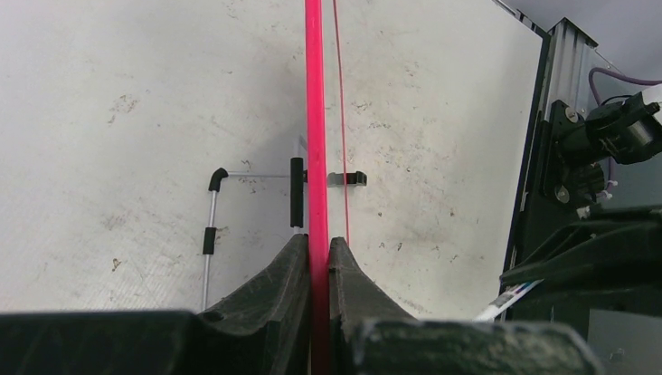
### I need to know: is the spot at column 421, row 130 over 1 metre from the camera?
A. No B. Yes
A

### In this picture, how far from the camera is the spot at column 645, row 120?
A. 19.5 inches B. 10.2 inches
A

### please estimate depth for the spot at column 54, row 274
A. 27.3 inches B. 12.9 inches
B

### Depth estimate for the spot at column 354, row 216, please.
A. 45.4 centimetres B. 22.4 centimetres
A

